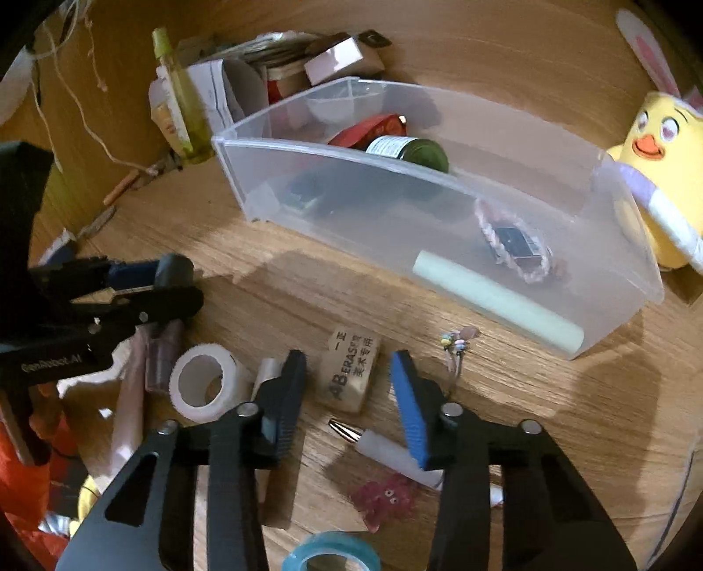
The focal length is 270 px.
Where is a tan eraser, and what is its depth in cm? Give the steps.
Position in the image: (349, 373)
Edges: (334, 411), (357, 328)
Size in pixels = √((357 − 334)² + (411 − 328)²) = 86 px
True size ≈ 4.1 cm
Depth = focal length × true size / size in pixels = 270 × 4.1 / 86 = 12.9 cm
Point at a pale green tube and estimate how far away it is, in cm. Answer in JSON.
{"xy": [497, 303], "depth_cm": 12.3}
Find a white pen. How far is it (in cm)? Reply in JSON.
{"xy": [387, 448], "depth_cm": 9.7}
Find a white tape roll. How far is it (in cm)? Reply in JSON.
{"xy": [202, 382], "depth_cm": 11.7}
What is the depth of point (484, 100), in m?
0.158
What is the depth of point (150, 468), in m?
0.050
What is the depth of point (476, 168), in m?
0.213
